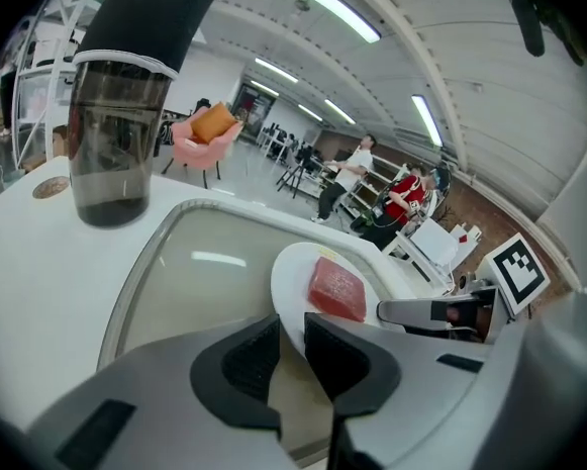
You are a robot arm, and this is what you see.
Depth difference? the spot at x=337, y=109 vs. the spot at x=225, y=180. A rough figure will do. 153 cm
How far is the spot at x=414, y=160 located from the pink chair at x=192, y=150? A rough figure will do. 456 cm
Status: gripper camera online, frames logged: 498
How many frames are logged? 498 frames
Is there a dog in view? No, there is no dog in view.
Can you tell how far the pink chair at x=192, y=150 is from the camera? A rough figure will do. 131 cm
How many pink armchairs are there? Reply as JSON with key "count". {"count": 1}
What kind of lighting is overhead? Bright white tube lights
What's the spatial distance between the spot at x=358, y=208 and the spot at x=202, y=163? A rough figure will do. 370 cm
